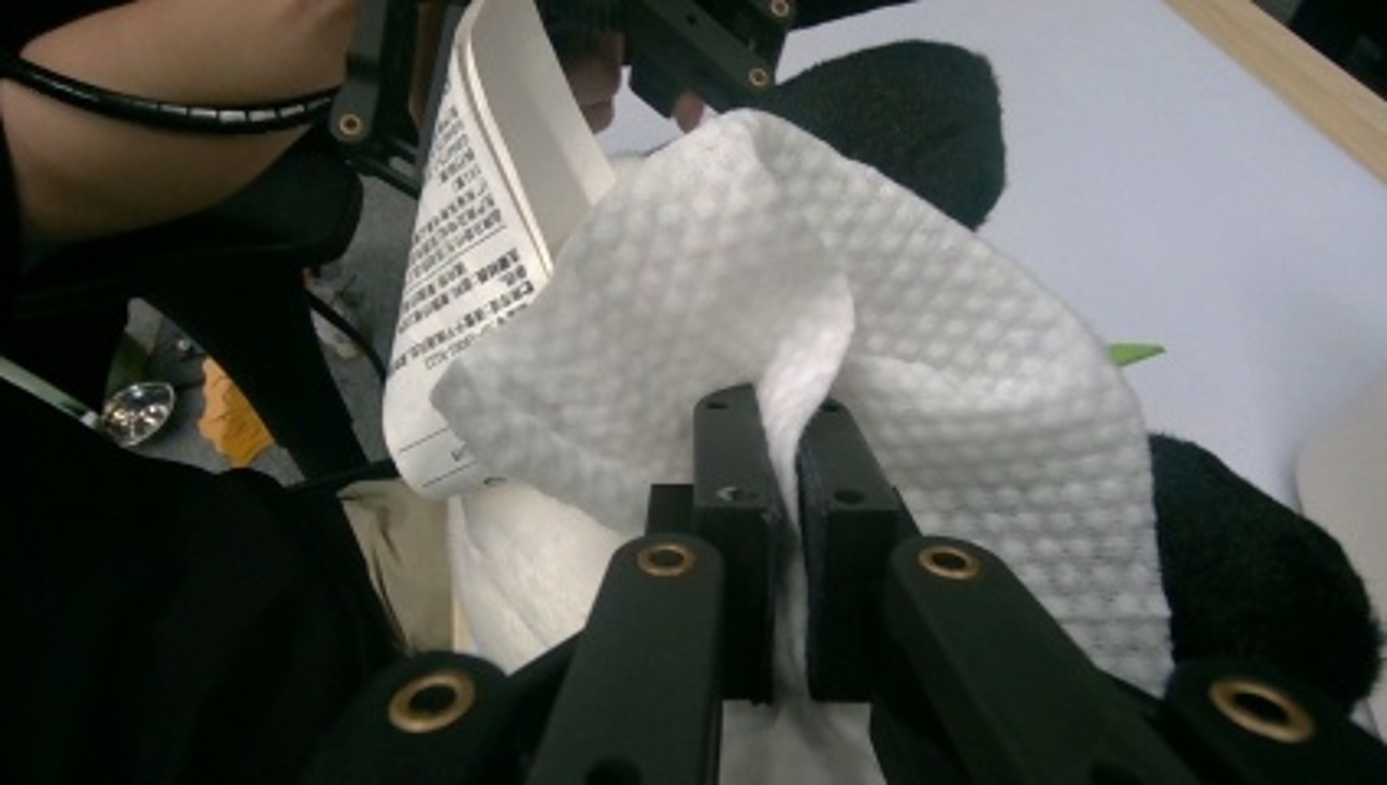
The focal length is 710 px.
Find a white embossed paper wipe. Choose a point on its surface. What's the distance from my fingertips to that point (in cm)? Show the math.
Where the fingertips would meet: pixel (749, 434), depth ≈ 11.2 cm
White embossed paper wipe: pixel (757, 266), depth ≈ 10.1 cm
Forward = object depth - fingertip depth = 10.1 - 11.2 = -1.1 cm
Right of the fingertips ≈ 0.0 cm
Down from the fingertips ≈ -2.4 cm
Distance = sqrt(forward^2 + right^2 + down^2) = sqrt((-1.1)^2 + 0.0^2 + (-2.4)^2) = 2.6 cm
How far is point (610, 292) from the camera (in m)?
0.106
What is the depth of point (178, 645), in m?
0.329
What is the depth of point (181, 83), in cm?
28.3
